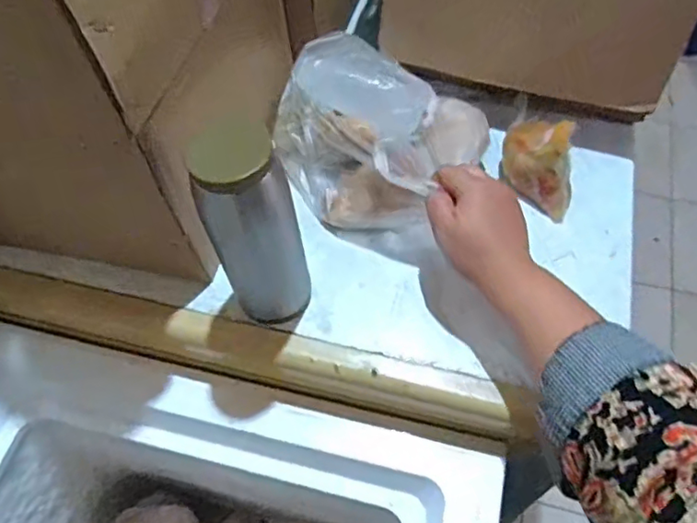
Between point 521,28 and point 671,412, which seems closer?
point 671,412

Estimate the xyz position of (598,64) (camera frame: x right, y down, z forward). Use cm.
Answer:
(24.7, -19.5, 58.3)

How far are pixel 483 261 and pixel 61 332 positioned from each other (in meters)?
0.465

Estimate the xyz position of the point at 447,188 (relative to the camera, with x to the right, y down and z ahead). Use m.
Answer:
(0.085, -0.063, 0.506)

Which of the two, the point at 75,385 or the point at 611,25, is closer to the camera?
the point at 611,25

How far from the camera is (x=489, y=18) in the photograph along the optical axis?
59.8 cm

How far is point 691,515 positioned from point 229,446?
420 mm

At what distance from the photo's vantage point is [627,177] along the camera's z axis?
62.6 cm

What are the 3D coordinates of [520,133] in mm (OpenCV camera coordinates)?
(182, -135, 622)

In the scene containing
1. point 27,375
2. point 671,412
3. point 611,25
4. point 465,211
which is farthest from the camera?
point 27,375

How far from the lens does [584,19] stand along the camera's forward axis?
556 mm

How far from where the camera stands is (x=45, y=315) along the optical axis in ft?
2.093

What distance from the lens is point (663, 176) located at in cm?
164.5

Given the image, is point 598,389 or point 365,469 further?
point 365,469

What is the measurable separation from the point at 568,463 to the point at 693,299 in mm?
1272

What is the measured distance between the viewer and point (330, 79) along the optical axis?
1.891ft

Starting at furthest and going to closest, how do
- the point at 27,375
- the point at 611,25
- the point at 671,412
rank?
the point at 27,375 > the point at 611,25 > the point at 671,412

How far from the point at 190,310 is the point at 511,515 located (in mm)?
348

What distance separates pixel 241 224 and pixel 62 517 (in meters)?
0.525

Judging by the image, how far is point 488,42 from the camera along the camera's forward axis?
0.612 metres

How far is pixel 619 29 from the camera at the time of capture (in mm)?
552

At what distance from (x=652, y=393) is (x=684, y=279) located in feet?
4.292

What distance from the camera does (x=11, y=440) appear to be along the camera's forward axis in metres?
0.610
